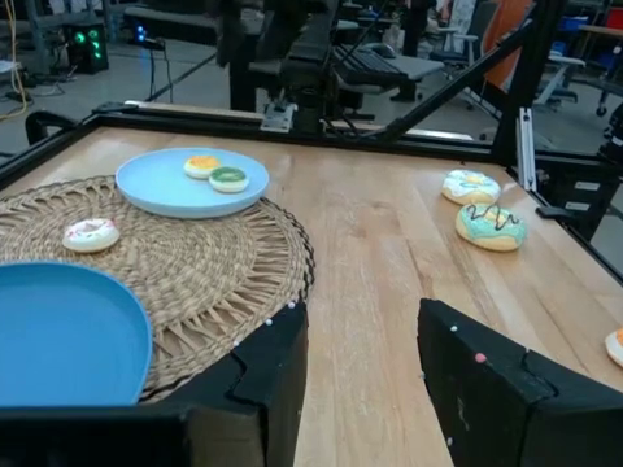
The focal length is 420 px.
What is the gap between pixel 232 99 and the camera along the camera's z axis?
1126 millimetres

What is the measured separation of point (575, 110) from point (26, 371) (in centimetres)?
477.5

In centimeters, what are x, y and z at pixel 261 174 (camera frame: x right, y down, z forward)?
(-6.6, -7.8, 55.8)

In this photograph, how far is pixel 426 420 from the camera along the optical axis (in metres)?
0.284

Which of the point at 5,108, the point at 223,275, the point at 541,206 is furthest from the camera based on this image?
the point at 5,108

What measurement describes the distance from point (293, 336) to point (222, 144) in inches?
26.01

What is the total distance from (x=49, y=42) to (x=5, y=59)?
40.8cm

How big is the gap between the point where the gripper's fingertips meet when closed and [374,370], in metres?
0.230

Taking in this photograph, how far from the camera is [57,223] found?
1.468 ft

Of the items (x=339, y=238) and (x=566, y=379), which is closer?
(x=566, y=379)

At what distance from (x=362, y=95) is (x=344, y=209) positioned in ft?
1.619

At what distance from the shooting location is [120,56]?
4.866m

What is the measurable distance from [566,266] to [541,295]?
81 mm

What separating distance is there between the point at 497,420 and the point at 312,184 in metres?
0.548

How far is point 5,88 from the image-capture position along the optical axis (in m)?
3.498

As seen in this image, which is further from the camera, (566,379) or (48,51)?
(48,51)

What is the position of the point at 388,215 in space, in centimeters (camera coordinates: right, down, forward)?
(10.0, -2.3, 54.1)

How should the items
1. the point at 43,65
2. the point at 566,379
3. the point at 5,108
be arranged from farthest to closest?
the point at 43,65, the point at 5,108, the point at 566,379

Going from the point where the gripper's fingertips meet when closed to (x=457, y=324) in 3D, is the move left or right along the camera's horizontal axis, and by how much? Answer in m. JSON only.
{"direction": "right", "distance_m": 0.018}

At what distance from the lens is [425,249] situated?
0.479 meters

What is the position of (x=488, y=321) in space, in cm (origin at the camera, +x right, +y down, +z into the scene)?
(16.2, 8.0, 37.9)

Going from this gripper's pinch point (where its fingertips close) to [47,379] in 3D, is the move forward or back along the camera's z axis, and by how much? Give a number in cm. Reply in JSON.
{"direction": "forward", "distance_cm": 16.1}

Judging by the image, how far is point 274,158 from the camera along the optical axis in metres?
0.676

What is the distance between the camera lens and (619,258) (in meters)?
2.096

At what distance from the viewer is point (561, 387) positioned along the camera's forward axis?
0.061 m

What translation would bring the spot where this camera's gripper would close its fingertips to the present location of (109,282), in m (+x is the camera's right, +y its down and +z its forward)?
(-0.162, 0.016, 0.203)

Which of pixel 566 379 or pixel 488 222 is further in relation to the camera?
pixel 488 222
